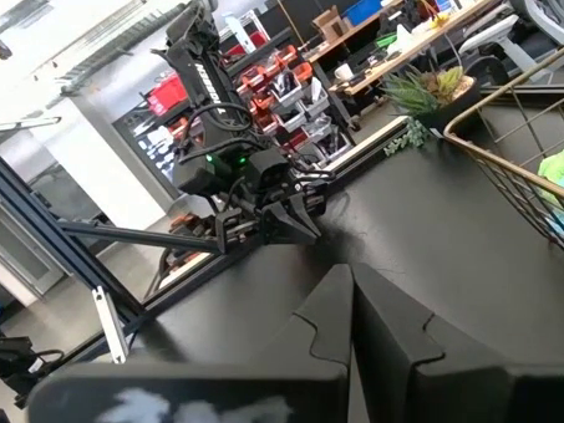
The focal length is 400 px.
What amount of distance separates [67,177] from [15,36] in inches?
66.95

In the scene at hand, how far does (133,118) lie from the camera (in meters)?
5.289

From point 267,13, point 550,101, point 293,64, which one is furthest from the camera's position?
point 267,13

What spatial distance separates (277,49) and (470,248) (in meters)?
1.944

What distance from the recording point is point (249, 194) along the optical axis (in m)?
0.562

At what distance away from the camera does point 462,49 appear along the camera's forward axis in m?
1.656

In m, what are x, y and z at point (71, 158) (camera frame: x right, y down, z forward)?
(-2.676, -0.675, 5.296)

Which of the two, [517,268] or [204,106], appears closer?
[517,268]

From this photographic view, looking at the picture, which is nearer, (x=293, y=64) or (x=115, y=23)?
(x=293, y=64)

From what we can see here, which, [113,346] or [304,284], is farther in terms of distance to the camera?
[113,346]

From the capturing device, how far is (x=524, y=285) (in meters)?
0.289

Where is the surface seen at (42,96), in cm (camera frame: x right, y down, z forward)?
(-284.0, -137.3, 495.4)

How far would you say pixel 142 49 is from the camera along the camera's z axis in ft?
16.777

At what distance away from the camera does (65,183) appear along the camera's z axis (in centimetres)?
537.2

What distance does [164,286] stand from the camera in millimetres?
785

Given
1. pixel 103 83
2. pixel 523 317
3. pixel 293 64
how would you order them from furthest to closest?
pixel 103 83 > pixel 293 64 > pixel 523 317

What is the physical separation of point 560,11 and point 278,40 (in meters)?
1.320

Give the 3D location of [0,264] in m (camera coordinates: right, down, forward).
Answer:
(-3.611, 0.681, 5.393)

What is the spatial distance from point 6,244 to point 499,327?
6.285 m

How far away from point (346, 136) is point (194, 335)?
69.62 inches

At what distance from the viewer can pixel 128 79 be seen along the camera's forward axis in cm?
518.7

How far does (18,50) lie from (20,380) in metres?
4.815

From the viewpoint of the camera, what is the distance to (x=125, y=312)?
2.434 feet
